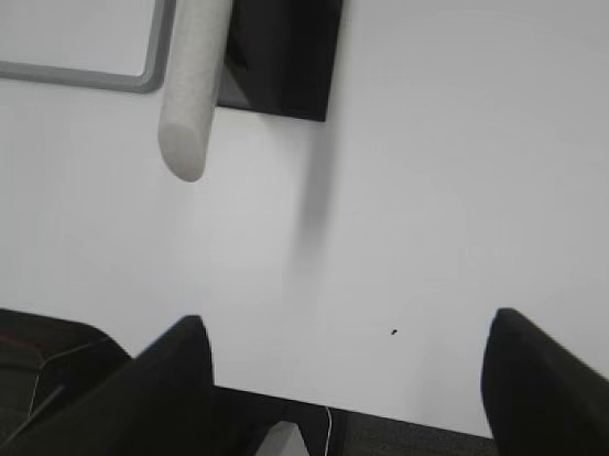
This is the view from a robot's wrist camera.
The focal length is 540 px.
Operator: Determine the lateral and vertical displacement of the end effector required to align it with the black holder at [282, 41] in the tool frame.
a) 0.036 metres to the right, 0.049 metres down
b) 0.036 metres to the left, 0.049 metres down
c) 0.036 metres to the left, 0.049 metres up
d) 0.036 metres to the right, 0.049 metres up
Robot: c
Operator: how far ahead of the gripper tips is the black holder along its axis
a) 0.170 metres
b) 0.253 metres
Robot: b
